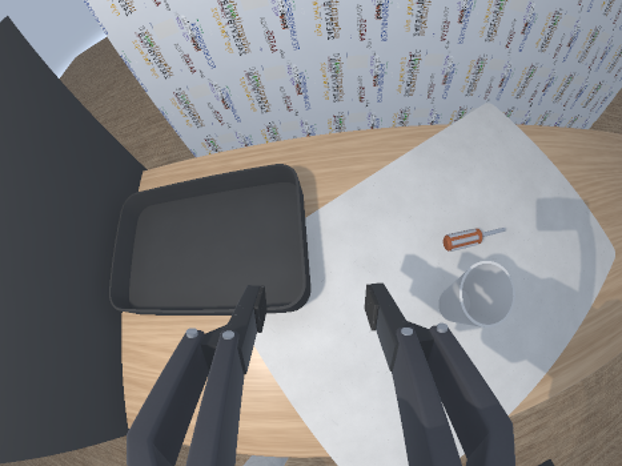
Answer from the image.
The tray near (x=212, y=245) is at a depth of 39.9 cm.
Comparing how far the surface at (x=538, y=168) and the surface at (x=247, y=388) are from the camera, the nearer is the surface at (x=247, y=388).
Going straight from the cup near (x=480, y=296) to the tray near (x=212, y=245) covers 38.6 cm.
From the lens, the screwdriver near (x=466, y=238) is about 33.1 cm away.
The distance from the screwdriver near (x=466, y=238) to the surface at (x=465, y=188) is 10.0 cm.
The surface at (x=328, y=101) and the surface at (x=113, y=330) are 67.1 cm apart.
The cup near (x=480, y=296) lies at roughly 29.6 cm from the camera.
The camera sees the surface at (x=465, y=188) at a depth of 38.2 cm.
